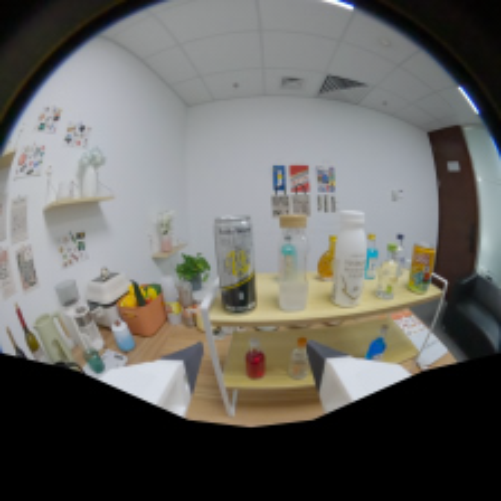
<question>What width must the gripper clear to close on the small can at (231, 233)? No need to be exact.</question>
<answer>5 cm</answer>
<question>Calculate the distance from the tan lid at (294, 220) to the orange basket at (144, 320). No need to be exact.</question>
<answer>70 cm</answer>
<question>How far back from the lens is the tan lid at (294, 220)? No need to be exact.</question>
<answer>26 cm</answer>
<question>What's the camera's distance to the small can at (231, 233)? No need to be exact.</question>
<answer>25 cm</answer>
